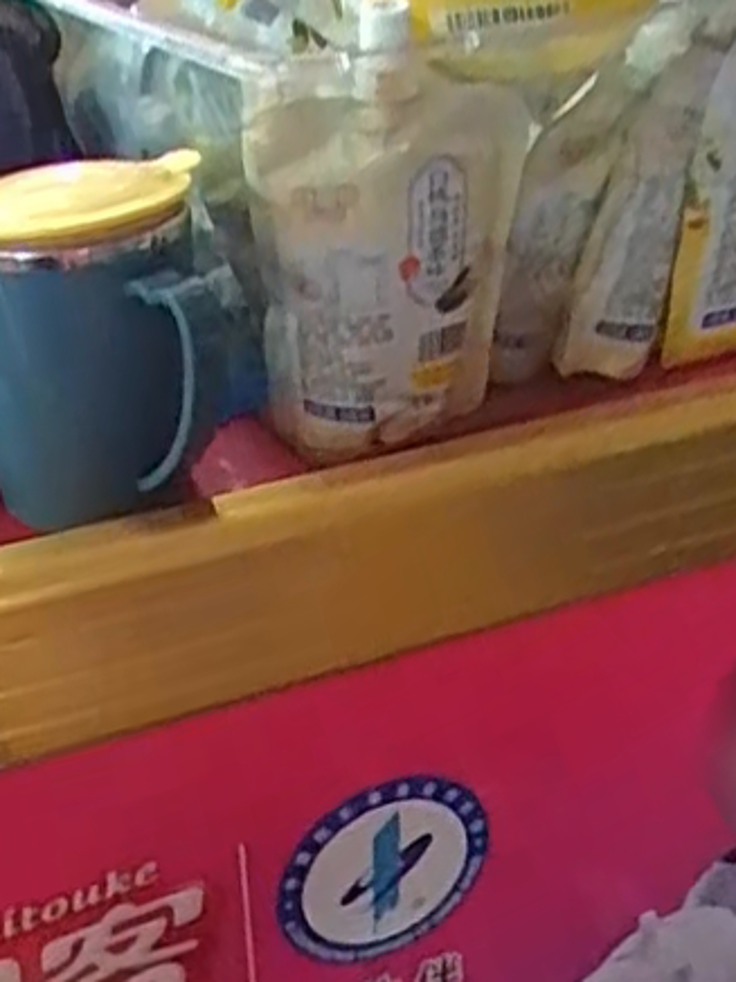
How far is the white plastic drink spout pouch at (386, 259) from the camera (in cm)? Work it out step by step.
Edges: (386, 54), (386, 448)
Actual span ≈ 14.0 cm
Span in pixels = 448 − 54 = 394 px
Focal length ≈ 1270 px
Depth = focal length × actual span ÷ span in pixels = 1270 × 14.0 ÷ 394 = 45.1 cm
